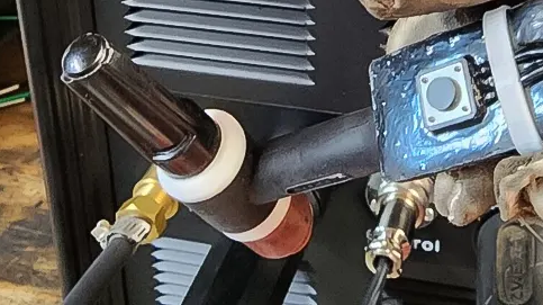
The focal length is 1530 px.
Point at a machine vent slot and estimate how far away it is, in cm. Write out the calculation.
Pixel: (219, 30)
Edges: (125, 15), (309, 46)
Size in pixels = sqrt((309 - 125)^2 + (46 - 15)^2) = 187 px
Physical size: about 7.4 cm
Depth = focal length * physical size / size in pixels = 1530 * 7.4 / 187 = 60.5 cm
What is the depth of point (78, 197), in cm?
64.1
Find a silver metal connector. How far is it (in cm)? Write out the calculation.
Pixel: (398, 221)
Edges: (374, 271), (414, 180)
Size in pixels = sqrt((414 - 374)^2 + (271 - 180)^2) = 99 px
Physical size: about 3.8 cm
Depth = focal length * physical size / size in pixels = 1530 * 3.8 / 99 = 58.7 cm
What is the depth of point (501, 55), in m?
0.45
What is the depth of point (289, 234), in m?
0.60
